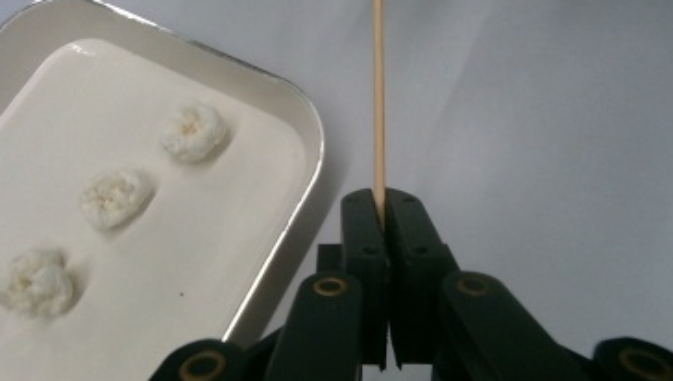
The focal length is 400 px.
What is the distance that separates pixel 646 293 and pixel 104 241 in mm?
188

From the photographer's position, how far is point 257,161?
0.153 m

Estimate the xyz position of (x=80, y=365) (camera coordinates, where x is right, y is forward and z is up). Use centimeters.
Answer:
(-8.9, 13.7, -6.1)

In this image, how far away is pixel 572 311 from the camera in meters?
0.128

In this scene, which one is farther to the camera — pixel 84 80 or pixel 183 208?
pixel 84 80

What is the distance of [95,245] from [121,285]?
0.020 metres

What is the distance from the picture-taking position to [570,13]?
6.32 inches

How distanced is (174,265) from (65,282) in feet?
0.121

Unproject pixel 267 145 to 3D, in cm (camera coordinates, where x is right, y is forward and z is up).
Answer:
(-2.7, 15.5, 1.7)

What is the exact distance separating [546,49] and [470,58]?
0.095 ft

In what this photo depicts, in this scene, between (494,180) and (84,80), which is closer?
(494,180)

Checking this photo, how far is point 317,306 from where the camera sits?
0.211 ft

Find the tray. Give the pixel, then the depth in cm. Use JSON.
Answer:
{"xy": [307, 139], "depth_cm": 14.9}

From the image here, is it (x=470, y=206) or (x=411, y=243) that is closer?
(x=411, y=243)

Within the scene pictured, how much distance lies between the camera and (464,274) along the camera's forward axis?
71 mm

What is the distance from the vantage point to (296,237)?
145 millimetres

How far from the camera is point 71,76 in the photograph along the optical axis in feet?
0.571

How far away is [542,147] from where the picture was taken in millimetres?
145
